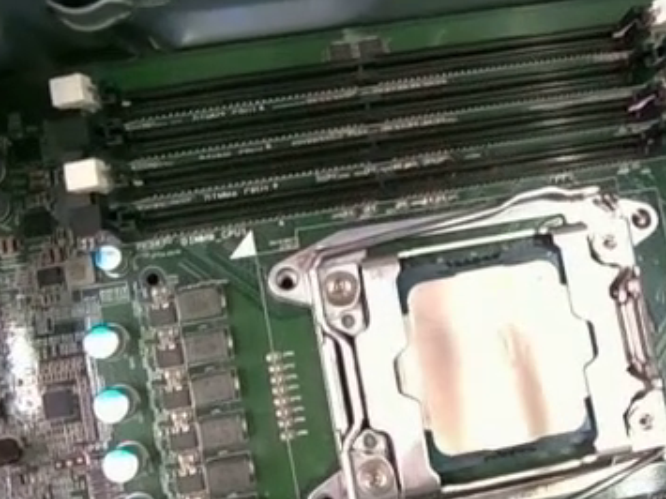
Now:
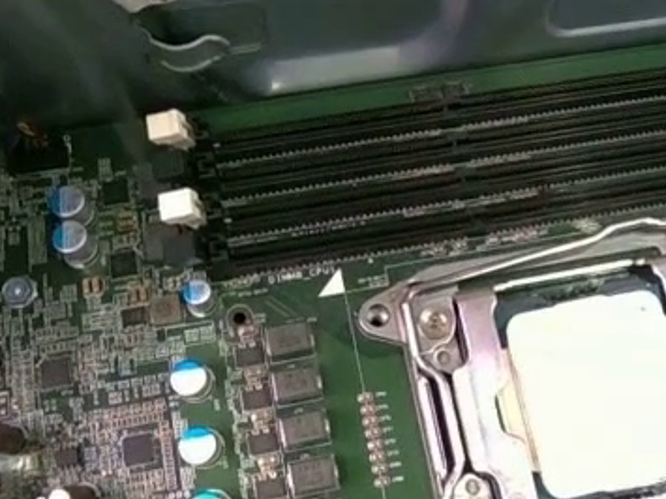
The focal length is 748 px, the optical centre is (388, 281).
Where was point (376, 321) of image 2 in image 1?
[285, 284]
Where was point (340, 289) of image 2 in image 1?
[251, 251]
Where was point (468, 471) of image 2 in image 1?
[366, 428]
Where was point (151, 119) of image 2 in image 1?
[53, 84]
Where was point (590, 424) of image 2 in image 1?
[480, 388]
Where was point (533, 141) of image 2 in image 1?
[447, 105]
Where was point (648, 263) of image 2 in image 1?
[550, 233]
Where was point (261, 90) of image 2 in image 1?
[173, 42]
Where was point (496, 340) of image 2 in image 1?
[398, 306]
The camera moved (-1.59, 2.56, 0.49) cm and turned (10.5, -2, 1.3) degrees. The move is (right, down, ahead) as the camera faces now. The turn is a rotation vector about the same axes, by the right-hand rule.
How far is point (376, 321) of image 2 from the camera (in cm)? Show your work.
Same point in image 1: (285, 284)
Lens distortion: small
Corrected for the turn = (285, 284) rotated by (-10.5, 2, -1.3) degrees = (312, 425)
Parallax in y = 425 - 321 = 104 px
Pixels from centre = 425 - 281 = 144 px
Depth = (focal length * move down - pixels from centre * move ahead) / parallax = (748 * 2.56 - 144 * 0.49) / 104 = (1914.88 - 70.56) / 104 = 1844.32 / 104 = 17.7 cm
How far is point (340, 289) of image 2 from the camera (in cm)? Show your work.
Same point in image 1: (251, 251)
Lens distortion: small
Corrected for the turn = (251, 251) rotated by (-10.5, 2, -1.3) degrees = (278, 391)
Parallax in y = 391 - 289 = 102 px
Pixels from centre = 391 - 281 = 110 px
Depth = (focal length * move down - pixels from centre * move ahead) / parallax = (748 * 2.56 - 110 * 0.49) / 102 = (1914.88 - 53.9) / 102 = 1860.98 / 102 = 18.2 cm
